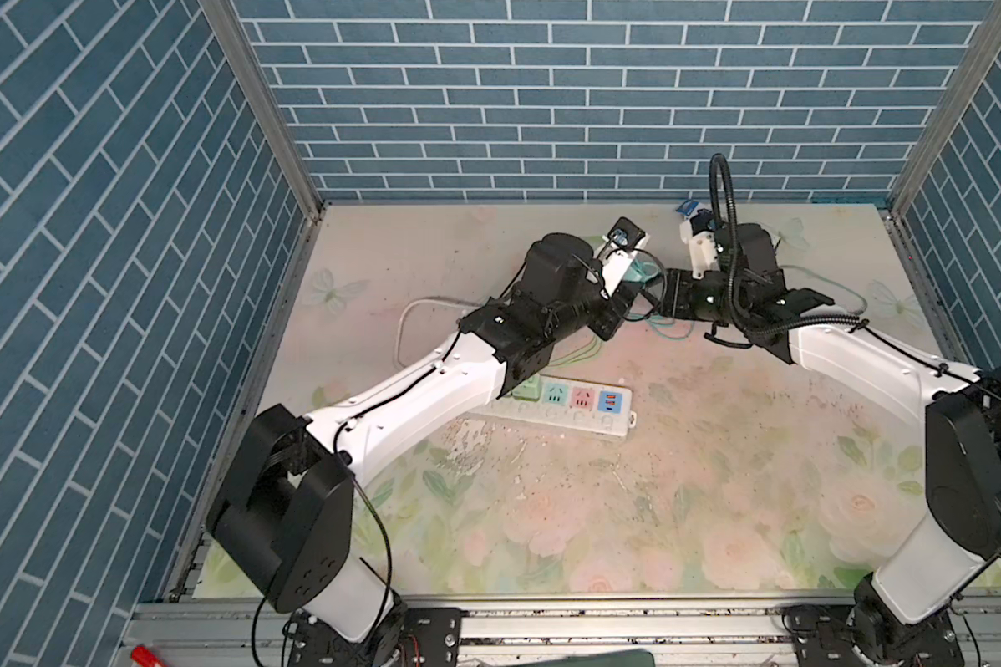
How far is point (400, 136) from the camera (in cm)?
115.0
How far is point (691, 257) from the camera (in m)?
0.83
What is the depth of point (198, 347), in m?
0.91
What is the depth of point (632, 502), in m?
0.87
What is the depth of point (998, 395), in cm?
51.4
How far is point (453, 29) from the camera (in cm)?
99.1
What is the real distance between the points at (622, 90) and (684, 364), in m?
0.48
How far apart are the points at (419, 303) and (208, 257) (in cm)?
32.0
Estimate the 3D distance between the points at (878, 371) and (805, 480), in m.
0.40
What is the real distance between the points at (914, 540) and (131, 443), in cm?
89.2
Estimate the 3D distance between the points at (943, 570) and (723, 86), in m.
0.78
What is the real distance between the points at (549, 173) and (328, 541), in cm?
87.1
